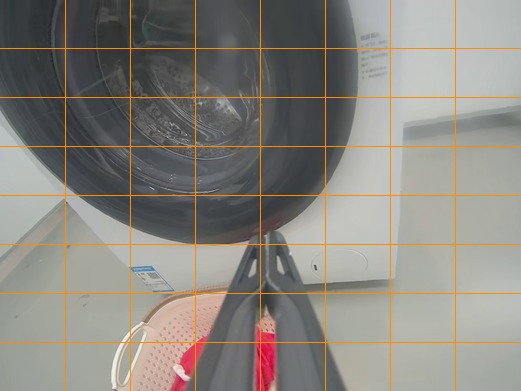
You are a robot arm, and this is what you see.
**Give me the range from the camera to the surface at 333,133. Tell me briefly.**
Looks like 0.301 metres.

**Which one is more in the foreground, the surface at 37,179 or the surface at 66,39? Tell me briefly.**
I'd say the surface at 66,39.

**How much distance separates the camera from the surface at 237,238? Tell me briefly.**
Maybe 0.444 metres.

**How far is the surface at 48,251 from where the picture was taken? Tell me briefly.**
The surface at 48,251 sits about 0.914 metres away.

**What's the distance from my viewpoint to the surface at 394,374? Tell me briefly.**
About 0.401 metres from the camera.

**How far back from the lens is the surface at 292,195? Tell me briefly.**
It's 0.373 metres away.

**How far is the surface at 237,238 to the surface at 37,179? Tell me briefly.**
My estimate is 0.939 metres.

